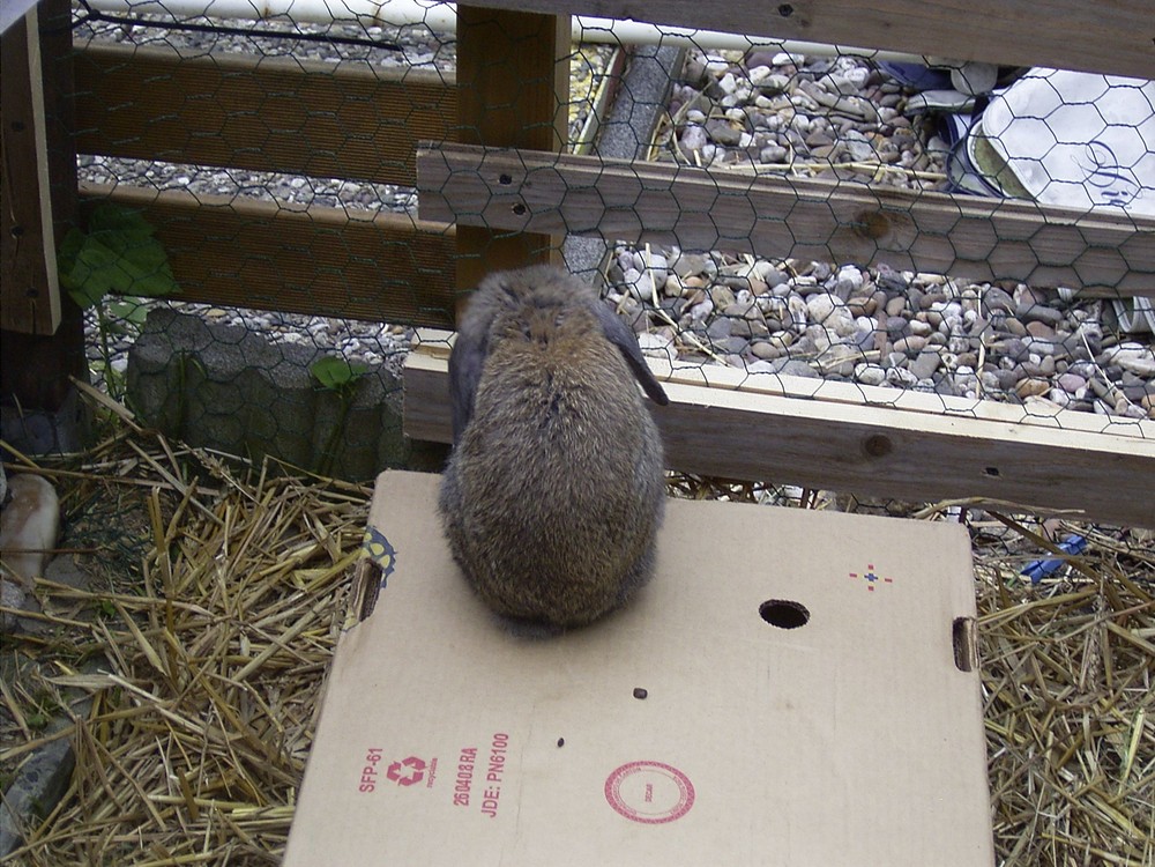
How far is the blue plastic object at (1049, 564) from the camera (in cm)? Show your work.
Edge pixels: (1024, 576), (1085, 537)
Real size: about 20.4 cm
Size in the image = sqrt((1085 - 1024)^2 + (576 - 537)^2) = 72 px
Focal length: about 1260 px
Distance from the camera = focal length * real size / size in the image = 1260 * 20.4 / 72 = 357.0 cm
